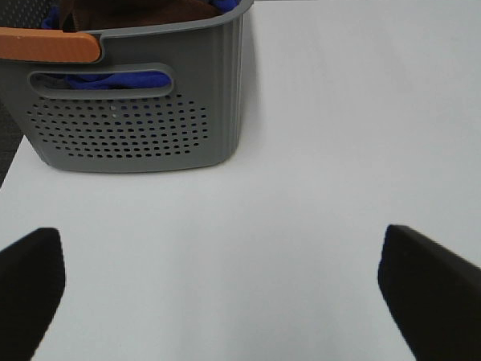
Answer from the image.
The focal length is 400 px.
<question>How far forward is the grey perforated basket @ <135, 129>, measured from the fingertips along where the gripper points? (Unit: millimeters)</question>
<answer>273 mm along the approach axis.</answer>
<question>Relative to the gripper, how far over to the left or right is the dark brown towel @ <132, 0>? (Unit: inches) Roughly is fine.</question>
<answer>Something like 4 in left.</answer>
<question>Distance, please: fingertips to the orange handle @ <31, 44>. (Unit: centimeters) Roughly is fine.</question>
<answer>It's 26 cm.</answer>
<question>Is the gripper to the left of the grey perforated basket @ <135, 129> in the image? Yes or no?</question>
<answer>no</answer>
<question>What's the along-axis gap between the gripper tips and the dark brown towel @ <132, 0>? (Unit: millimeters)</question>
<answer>About 404 mm along the axis.</answer>
